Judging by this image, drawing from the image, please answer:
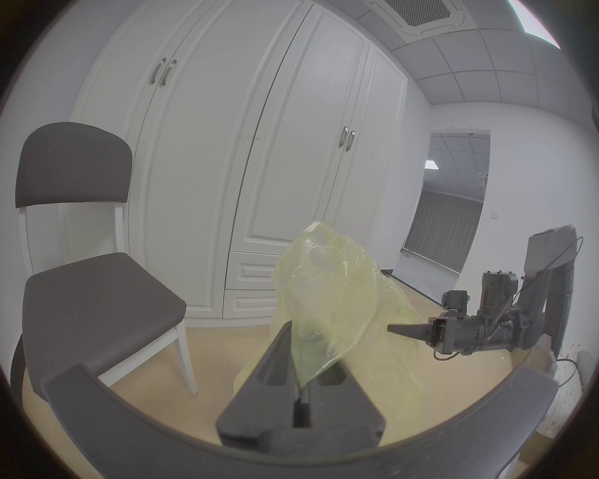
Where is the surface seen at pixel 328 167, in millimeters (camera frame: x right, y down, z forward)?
(131, -326, 685)

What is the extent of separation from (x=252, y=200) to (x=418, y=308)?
76.62 inches

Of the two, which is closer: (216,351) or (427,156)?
(216,351)

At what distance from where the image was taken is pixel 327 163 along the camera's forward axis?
0.674 meters

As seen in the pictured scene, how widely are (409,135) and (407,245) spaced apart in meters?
4.763

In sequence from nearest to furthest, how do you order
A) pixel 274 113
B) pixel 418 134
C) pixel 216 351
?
pixel 274 113 < pixel 216 351 < pixel 418 134

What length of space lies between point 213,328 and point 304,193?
0.801 m

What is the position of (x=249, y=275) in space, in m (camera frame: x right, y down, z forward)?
(-0.223, 0.157, 0.688)

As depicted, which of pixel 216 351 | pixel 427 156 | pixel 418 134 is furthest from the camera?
pixel 427 156

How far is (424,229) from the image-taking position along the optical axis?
212.63 inches

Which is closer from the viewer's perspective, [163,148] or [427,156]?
[163,148]

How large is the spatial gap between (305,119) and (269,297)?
0.827m

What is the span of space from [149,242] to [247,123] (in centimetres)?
56.1

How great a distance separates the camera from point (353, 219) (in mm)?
859

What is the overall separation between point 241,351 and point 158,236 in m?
0.606

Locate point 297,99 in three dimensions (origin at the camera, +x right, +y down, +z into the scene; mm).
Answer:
(-7, -562, 515)

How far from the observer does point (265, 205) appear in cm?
62.3

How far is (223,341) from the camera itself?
651mm

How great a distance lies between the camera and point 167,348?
1.611 ft

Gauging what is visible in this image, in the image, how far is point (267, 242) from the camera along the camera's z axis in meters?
0.678

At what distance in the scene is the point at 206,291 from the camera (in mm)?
623

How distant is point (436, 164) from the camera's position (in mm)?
3484

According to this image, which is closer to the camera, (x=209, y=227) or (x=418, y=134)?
(x=209, y=227)
